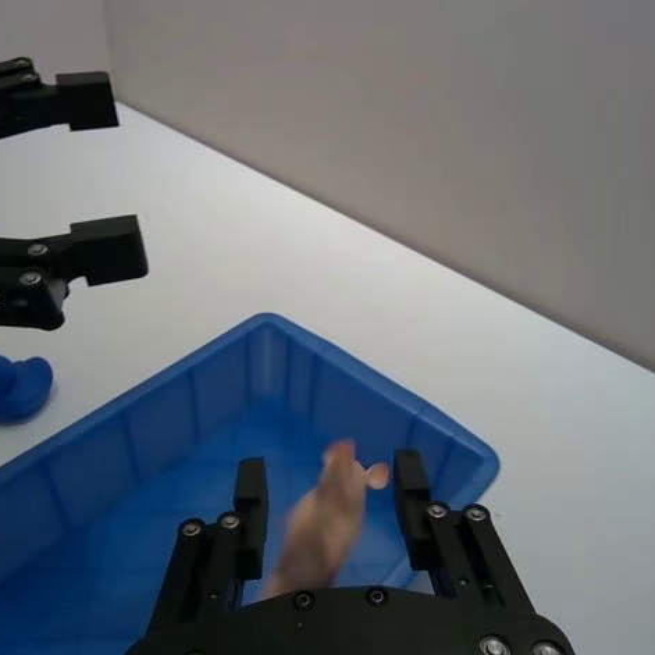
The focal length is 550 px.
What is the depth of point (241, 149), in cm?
70.3
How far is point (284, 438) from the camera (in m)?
0.368
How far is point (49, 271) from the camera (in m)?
0.148
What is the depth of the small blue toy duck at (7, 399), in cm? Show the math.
Real size ≈ 4.6 cm
Endpoints: (7, 425), (9, 359)
Apparent size = √((9 - 7)² + (425 - 359)²) = 66 px
Depth = focal length × real size / apparent size = 550 × 4.6 / 66 = 38.3 cm
